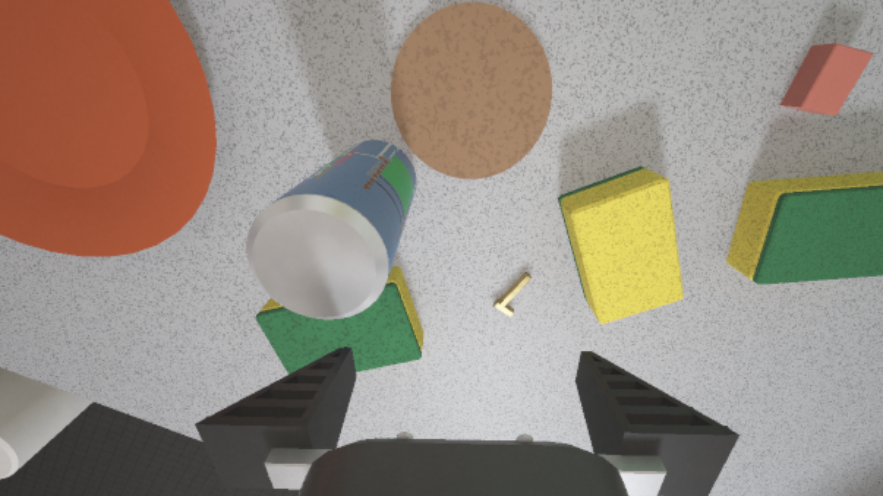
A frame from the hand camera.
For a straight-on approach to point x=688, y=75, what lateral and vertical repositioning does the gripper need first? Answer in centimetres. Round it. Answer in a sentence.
The lateral and vertical move bringing the gripper in line with point x=688, y=75 is 14 centimetres to the right and 11 centimetres up.
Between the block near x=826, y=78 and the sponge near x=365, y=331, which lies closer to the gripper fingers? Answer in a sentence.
When the block near x=826, y=78 and the sponge near x=365, y=331 are compared by distance to the fingertips, the closer is the sponge.
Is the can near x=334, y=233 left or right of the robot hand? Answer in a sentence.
To line up with the can near x=334, y=233, the gripper must shift left.
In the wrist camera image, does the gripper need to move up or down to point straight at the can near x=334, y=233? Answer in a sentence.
In the camera picture, the jaws need to travel toward the can near x=334, y=233 by going up.
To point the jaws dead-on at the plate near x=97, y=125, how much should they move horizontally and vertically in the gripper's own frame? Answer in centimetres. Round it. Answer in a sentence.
Aiming the tool tip at the plate near x=97, y=125 without moving forward requires 23 centimetres to the left and 8 centimetres up.
